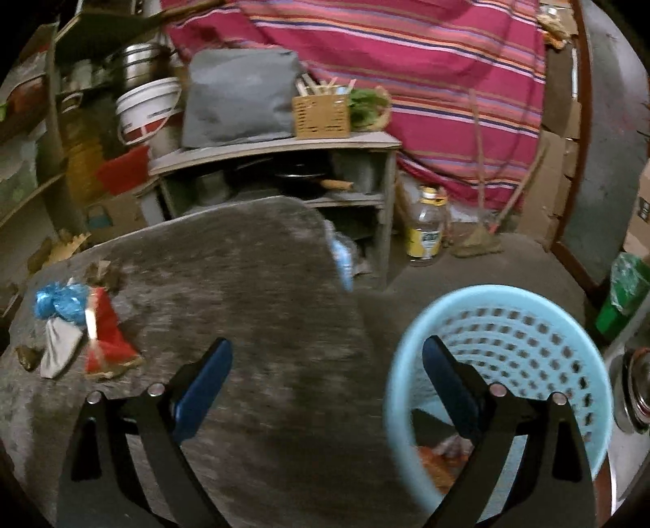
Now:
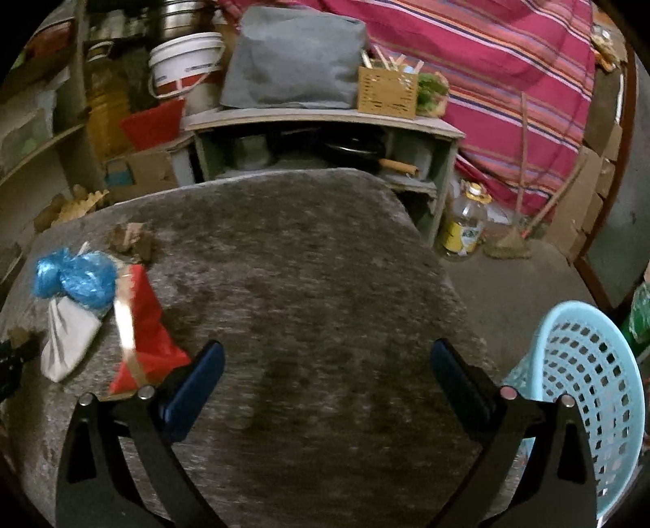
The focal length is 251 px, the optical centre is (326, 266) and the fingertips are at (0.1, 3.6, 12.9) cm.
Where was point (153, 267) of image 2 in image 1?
[119, 293]
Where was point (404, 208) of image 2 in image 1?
[324, 224]
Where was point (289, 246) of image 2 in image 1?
[207, 269]
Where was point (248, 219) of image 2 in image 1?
[184, 251]
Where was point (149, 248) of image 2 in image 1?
[116, 279]
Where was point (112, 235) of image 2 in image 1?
[89, 271]
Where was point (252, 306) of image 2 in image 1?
[175, 313]
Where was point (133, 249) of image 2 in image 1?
[104, 280]
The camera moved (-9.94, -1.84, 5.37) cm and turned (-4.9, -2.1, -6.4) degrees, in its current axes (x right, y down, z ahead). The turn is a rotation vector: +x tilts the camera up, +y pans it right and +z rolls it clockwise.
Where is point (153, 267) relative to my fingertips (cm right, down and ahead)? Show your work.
Same point in image 1: (119, 293)
Lens distortion: too large to triangulate
Depth by eye ≈ 21.6 cm
Right of the camera ≈ -18.0 cm
Down from the camera ≈ 0.1 cm
Offset = (right, down, depth) - fingertips = (-18.0, 0.1, 21.6) - (0.1, 3.6, 12.9) = (-18.1, -3.5, 8.7) cm
Between the fingers? no
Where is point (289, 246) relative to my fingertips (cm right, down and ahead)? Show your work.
Same point in image 1: (207, 269)
Lens distortion: too large to triangulate
Depth by eye ≈ 23.5 cm
Right of the camera = (x - centre x) × depth / focal length = (289 - 326) × 23.5 / 251 = -3.5 cm
Down from the camera = (y - centre y) × depth / focal length = (246 - 266) × 23.5 / 251 = -1.9 cm
Offset = (right, down, depth) - fingertips = (-3.5, -1.9, 23.5) - (0.1, 3.6, 12.9) = (-3.6, -5.5, 10.6) cm
Between the fingers? no
